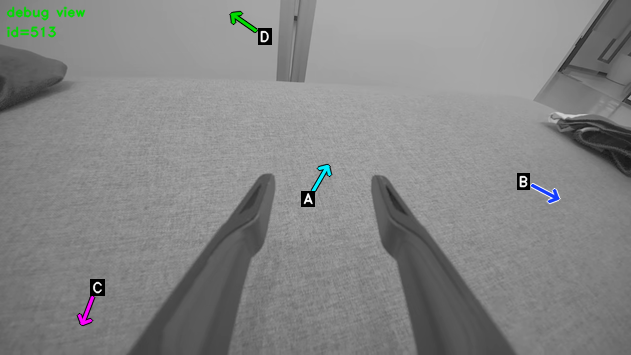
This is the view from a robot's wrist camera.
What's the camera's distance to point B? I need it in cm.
20.7cm

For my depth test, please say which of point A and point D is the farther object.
point D

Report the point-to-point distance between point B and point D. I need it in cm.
60.0cm

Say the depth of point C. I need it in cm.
9.0cm

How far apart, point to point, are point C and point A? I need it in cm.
15.2cm

